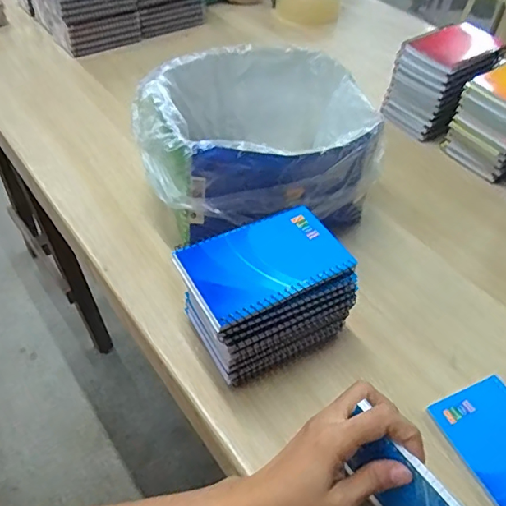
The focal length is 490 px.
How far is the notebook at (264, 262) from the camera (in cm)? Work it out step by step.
Edge pixels: (195, 297), (327, 228)
Actual size ≈ 12.4 cm
Size in the image = √((327 − 195)² + (297 − 228)²) = 149 px
Depth = focal length × actual size ÷ size in the image = 490 × 12.4 ÷ 149 = 40.8 cm
